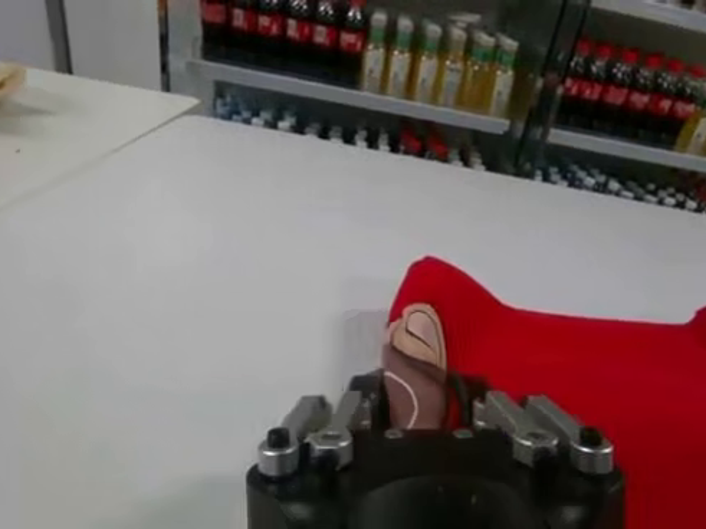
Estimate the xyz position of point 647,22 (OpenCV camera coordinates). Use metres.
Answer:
(0.942, -0.774, 1.446)

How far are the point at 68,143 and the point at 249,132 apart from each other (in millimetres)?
185

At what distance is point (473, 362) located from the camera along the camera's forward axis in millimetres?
268

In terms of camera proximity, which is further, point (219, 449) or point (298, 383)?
point (298, 383)

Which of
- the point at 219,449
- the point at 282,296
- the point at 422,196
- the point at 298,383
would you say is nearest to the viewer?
the point at 219,449

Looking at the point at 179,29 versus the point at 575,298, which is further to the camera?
the point at 179,29

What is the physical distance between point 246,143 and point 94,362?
35.8 cm

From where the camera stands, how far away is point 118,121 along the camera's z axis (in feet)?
1.74

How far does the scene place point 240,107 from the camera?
1.52m

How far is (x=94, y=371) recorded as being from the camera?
0.22 m

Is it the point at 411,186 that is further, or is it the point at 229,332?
the point at 411,186

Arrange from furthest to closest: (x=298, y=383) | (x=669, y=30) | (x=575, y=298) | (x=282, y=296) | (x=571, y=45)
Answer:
(x=669, y=30)
(x=571, y=45)
(x=575, y=298)
(x=282, y=296)
(x=298, y=383)

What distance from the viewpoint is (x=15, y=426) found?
19.5cm

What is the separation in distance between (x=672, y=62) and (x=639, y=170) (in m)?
0.41

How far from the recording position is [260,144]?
54.0 cm

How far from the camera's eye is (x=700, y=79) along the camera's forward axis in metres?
1.27

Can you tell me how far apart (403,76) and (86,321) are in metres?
1.21

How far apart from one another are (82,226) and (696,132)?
5.251 ft

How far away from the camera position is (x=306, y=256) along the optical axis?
342 millimetres

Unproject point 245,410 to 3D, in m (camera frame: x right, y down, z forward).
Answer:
(-0.048, 0.066, 0.216)

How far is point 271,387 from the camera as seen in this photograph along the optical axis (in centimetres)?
23.0

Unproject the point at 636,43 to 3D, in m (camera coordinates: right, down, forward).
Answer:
(0.925, -0.720, 1.480)

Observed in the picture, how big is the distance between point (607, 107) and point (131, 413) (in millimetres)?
1478
